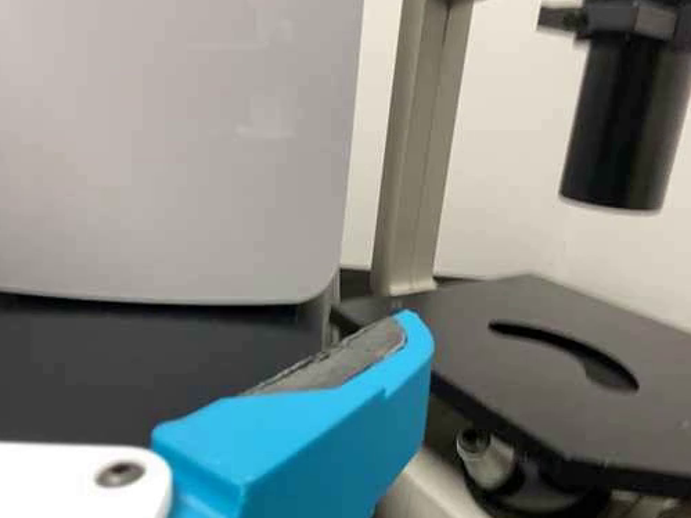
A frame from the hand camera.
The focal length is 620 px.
Operator: In the actual world, the point at (409, 234) is how far from the point at (231, 320)?
Options: 10.7 inches | 2.7 inches | 5.4 inches
Robot: 5.4 inches
Operator: Which one is closer to the lens, the point at (612, 412) or the point at (409, 234), in this image?
Options: the point at (409, 234) | the point at (612, 412)
Robot: the point at (612, 412)
Operator: Can you measure the point at (659, 284) to the point at (511, 27)?
Options: 5.5 inches | 28.5 inches | 9.5 inches | 16.5 inches
Robot: 16.5 inches
